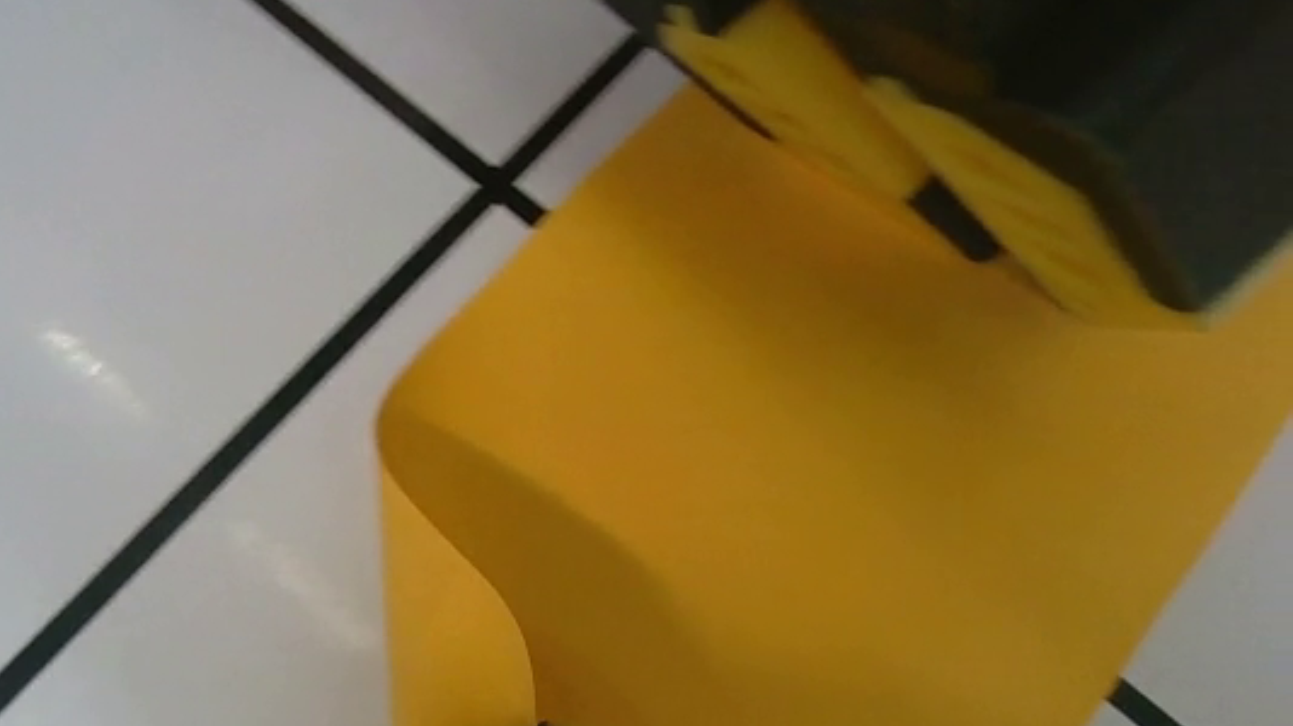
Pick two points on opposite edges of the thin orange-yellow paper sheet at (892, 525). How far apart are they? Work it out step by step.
True size: about 10.7 cm
Opposite edges: (398, 383), (1161, 603)
Apparent size = sqrt((1161 - 398)^2 + (603 - 383)^2) = 794 px
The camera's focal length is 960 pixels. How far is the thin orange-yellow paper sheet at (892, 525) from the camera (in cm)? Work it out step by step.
Distance = focal length * true size / apparent size = 960 * 10.7 / 794 = 12.9 cm
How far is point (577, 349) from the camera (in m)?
0.131
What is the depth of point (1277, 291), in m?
0.138
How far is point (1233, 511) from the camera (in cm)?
13.3
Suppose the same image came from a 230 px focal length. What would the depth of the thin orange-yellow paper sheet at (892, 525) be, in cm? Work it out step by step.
Distance = focal length * true size / apparent size = 230 * 10.7 / 794 = 3.1 cm
